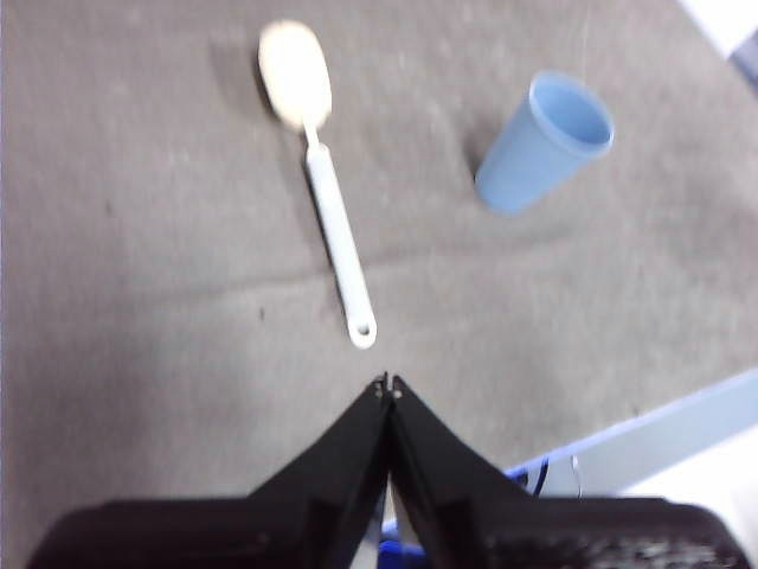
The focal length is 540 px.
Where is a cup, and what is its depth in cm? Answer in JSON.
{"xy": [535, 157], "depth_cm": 43.9}
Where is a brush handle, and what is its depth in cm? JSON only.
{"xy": [351, 283], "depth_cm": 38.5}
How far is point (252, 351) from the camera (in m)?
0.344
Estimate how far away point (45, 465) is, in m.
0.275
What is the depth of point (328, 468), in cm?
8.7
